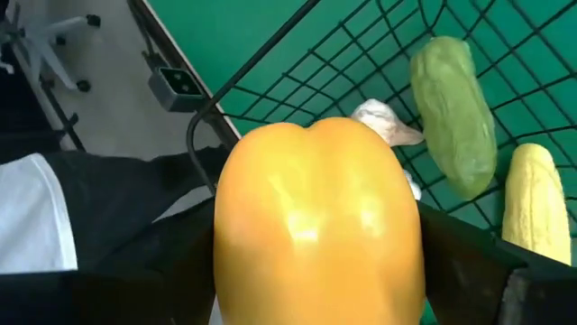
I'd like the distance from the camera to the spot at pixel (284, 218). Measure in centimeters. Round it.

7

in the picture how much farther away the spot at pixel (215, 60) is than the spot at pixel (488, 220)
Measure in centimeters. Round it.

10

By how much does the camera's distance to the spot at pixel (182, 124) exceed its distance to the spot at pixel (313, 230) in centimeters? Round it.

148

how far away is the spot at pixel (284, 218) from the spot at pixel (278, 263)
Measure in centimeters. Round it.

1

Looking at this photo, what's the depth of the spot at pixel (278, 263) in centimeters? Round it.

7

